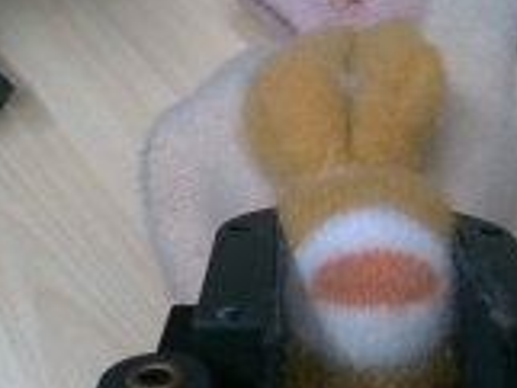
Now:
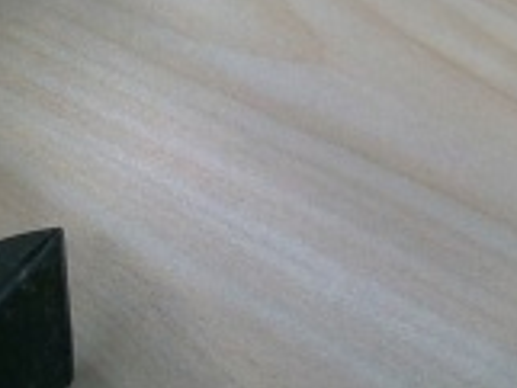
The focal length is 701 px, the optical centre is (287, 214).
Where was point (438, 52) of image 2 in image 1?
out of view
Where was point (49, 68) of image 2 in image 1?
out of view
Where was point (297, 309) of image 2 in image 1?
out of view
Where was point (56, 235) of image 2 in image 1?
on the gripper
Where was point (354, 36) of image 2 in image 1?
out of view
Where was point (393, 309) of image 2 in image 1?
out of view
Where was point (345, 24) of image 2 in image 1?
out of view
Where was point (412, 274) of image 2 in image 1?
out of view
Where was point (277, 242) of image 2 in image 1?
out of view
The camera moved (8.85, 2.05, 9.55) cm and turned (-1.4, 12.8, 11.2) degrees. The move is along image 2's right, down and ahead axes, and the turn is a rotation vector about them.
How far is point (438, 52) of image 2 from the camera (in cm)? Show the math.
In image 1: out of view, so can't triangulate
Depth ≈ 12.9 cm
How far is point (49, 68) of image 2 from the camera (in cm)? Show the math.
In image 1: out of view, so can't triangulate
Depth ≈ 12.7 cm
